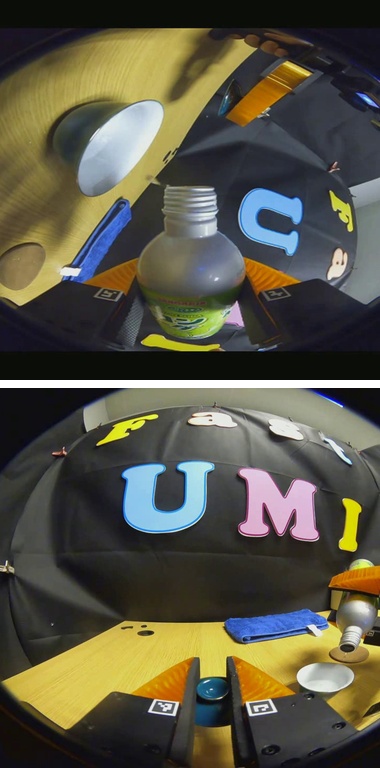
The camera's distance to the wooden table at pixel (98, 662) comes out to 0.281 m.
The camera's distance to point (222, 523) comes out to 0.549 m.
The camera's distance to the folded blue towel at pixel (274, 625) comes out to 0.460 m.
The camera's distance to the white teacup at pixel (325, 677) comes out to 0.130 m.
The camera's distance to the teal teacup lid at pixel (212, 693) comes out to 0.091 m.
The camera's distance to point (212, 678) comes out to 0.106 m.
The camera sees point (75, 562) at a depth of 0.562 m.
